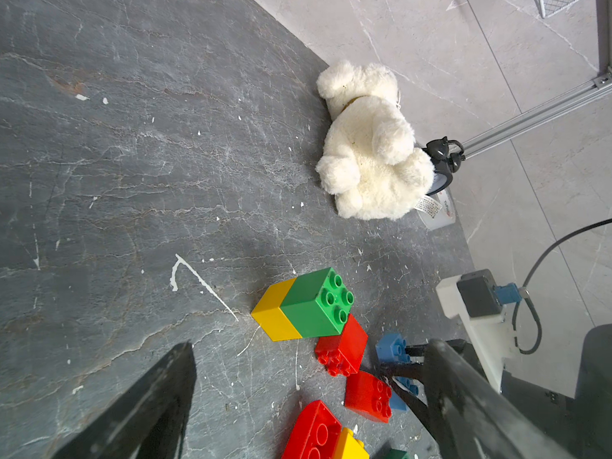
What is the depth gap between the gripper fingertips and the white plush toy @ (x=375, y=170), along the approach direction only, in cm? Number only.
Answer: 27.6
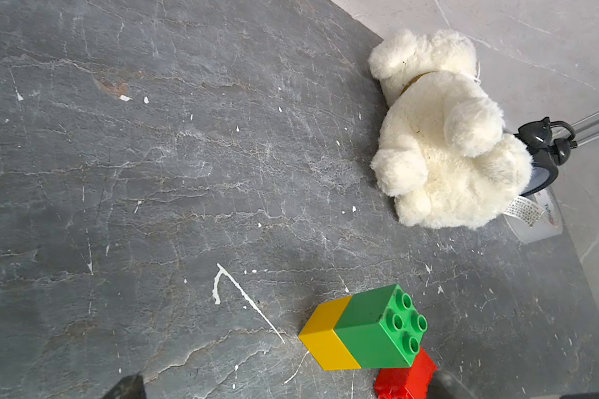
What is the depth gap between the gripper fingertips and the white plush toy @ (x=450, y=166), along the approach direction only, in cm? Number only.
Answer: 25.9
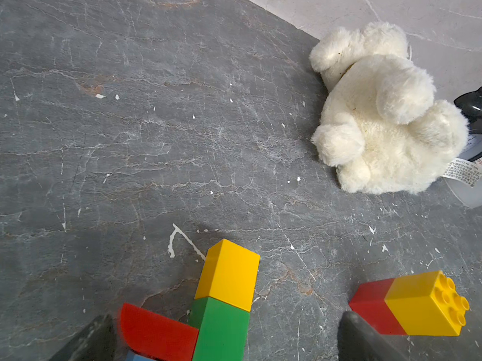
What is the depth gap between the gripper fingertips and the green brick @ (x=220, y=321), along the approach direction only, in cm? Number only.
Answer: 4.6
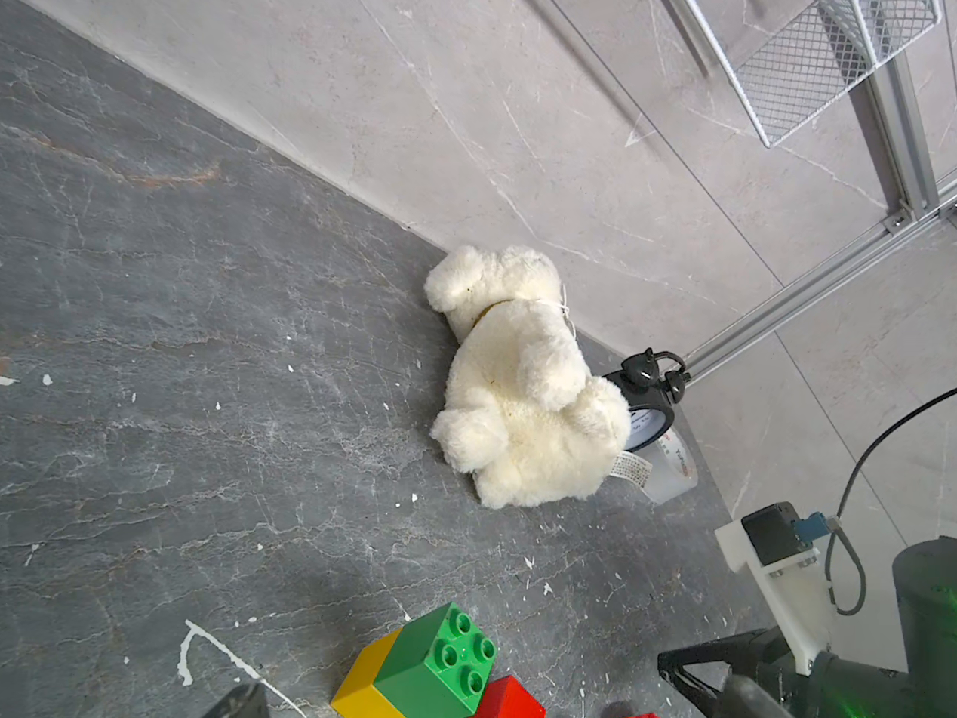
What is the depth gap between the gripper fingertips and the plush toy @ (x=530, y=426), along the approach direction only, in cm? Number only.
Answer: 28.7
